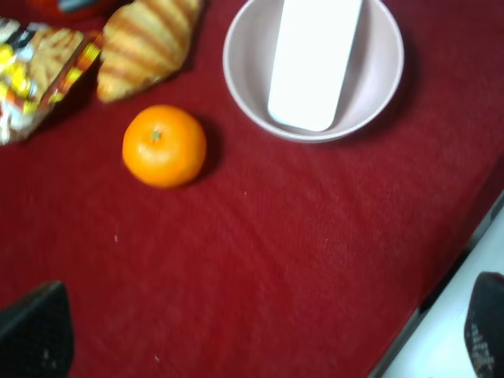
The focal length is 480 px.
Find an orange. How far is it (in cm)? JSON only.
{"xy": [164, 145], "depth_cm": 41.8}
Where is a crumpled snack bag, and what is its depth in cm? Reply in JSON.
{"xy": [35, 64], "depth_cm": 45.9}
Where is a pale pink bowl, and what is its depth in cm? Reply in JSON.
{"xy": [237, 71], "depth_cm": 42.9}
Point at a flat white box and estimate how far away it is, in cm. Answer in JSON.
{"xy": [314, 59], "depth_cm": 41.8}
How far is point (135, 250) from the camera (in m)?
0.455
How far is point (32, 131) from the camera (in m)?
0.486
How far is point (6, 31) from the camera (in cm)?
46.5
